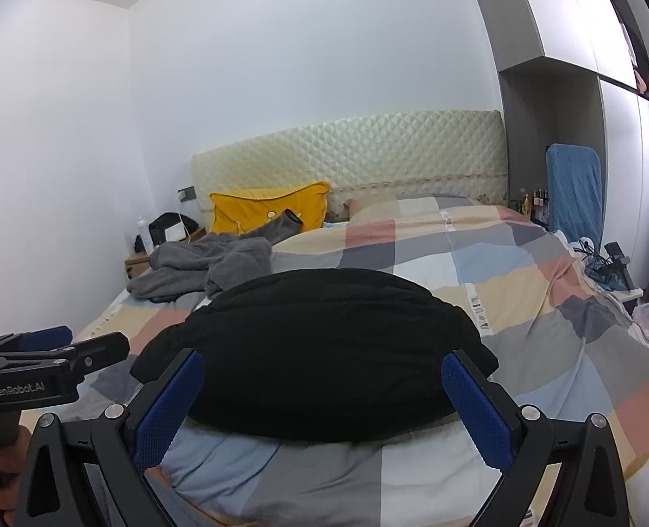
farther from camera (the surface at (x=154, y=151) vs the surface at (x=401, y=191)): surface at (x=154, y=151)
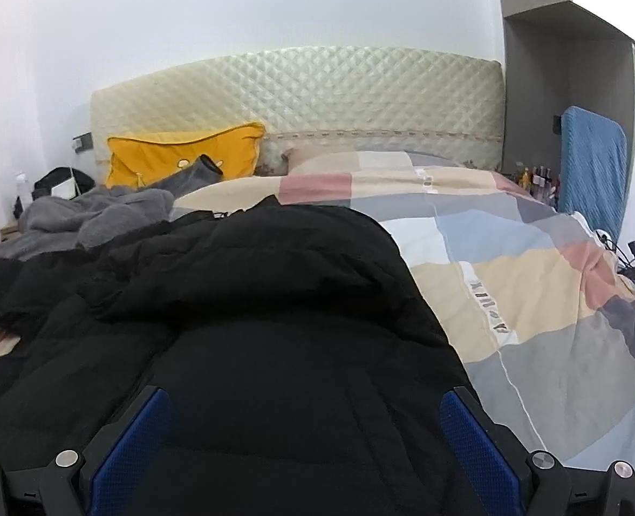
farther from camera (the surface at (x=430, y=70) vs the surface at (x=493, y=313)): surface at (x=430, y=70)
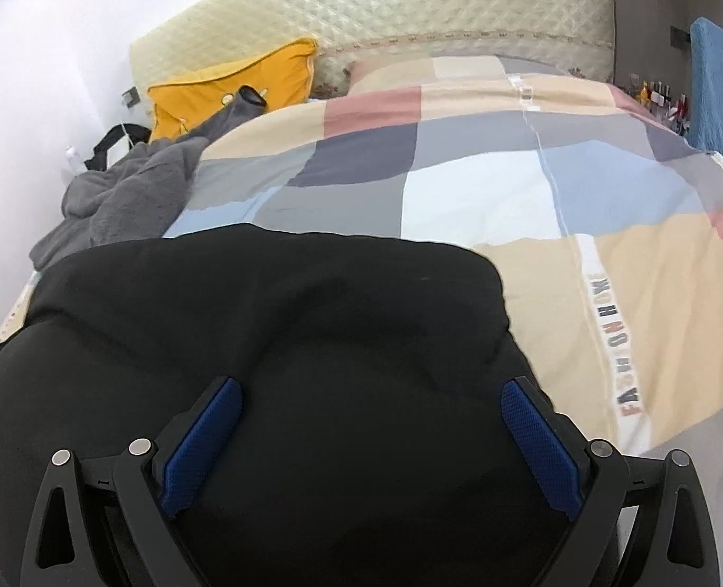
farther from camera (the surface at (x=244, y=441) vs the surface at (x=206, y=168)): surface at (x=206, y=168)
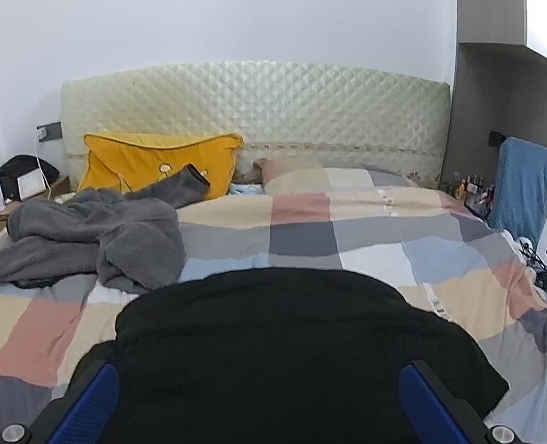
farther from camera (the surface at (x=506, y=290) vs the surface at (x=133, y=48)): surface at (x=133, y=48)
